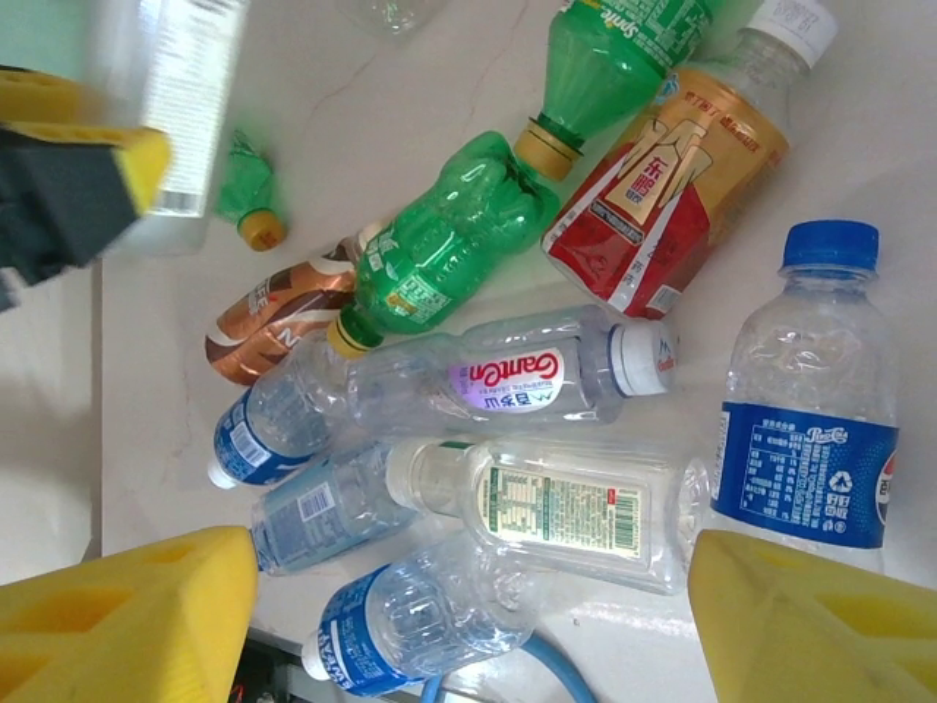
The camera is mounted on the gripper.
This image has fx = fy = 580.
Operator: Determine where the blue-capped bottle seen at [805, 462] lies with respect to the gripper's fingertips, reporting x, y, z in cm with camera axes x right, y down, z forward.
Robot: (11.1, 0.3, 9.4)
